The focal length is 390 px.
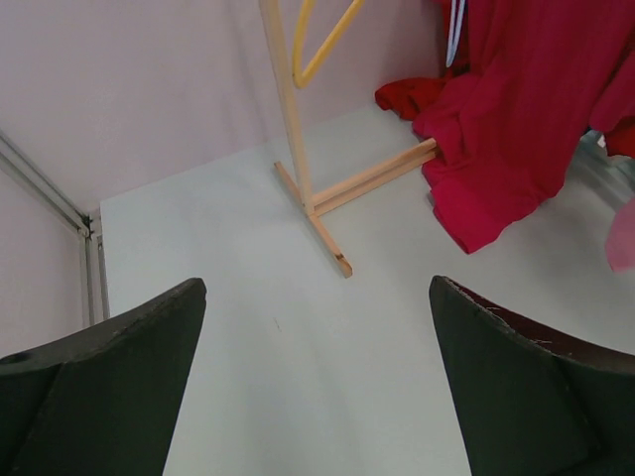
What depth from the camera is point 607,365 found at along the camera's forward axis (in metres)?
0.07

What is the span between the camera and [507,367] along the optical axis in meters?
0.09

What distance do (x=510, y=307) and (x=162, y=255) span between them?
1.848ft

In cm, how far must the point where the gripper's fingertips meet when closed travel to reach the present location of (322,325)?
43.5

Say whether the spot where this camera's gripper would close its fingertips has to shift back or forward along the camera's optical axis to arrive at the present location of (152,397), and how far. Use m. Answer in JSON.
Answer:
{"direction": "back", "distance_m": 0.047}

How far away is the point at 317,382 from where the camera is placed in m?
0.53

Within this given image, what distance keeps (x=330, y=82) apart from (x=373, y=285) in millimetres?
414

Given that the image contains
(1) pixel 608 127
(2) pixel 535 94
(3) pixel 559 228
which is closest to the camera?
(1) pixel 608 127

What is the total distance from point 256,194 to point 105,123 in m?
0.28

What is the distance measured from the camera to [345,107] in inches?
32.31

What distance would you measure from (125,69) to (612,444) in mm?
695

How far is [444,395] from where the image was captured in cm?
50.3

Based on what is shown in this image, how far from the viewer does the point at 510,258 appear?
60.2 centimetres

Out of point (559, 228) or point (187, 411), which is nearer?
point (187, 411)

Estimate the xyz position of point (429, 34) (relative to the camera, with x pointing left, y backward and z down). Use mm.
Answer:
(-214, -760, -409)

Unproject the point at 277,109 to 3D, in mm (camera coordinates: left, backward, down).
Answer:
(85, -754, -257)

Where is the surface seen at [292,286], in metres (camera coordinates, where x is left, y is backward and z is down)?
(0.045, -0.612, 0.071)

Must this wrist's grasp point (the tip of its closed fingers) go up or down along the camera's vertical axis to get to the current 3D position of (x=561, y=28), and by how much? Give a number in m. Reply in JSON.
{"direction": "up", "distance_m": 0.295}

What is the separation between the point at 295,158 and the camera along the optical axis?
543 mm

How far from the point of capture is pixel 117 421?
0.09 metres

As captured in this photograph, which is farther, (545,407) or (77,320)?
(77,320)

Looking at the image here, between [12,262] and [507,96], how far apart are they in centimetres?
79.6

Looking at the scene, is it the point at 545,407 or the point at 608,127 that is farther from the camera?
the point at 608,127

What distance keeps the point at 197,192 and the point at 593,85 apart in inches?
25.20

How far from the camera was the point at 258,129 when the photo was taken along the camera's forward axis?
773mm

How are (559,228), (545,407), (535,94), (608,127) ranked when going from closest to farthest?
(545,407)
(608,127)
(535,94)
(559,228)

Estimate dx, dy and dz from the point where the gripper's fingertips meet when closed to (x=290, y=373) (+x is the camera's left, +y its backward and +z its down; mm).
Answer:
(41, -388, 166)
